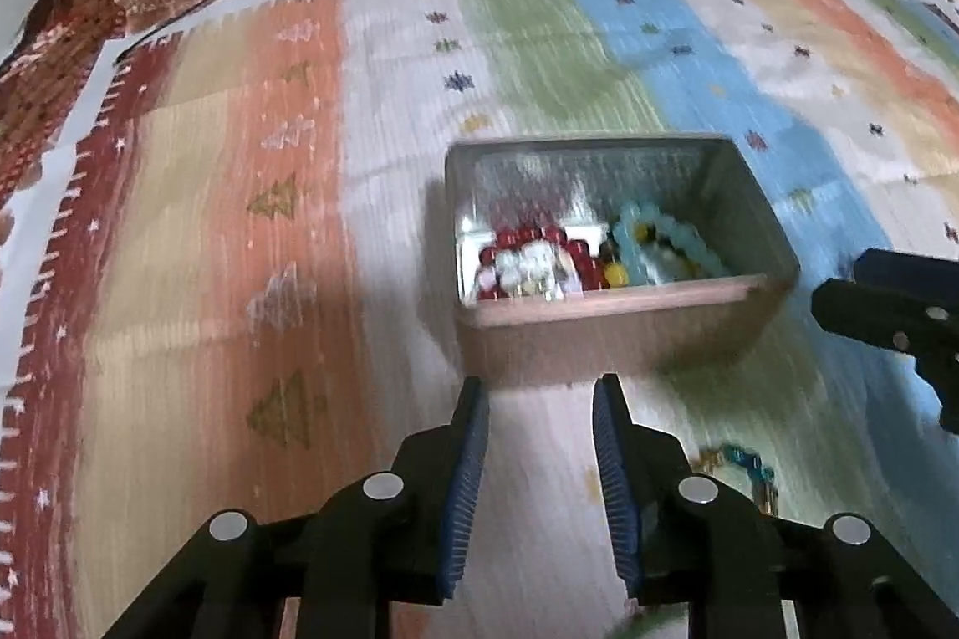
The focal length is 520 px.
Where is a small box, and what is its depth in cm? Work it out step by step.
Location: (511, 181)
Opposite edges: (616, 137), (632, 373)
Size in the image = √((632 − 616)² + (373 − 137)²) = 237 px
True size ≈ 11.3 cm
Depth = focal length × true size / size in the image = 520 × 11.3 / 237 = 24.8 cm
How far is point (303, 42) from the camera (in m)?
0.396
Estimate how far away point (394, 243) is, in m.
0.274
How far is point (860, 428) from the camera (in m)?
0.223
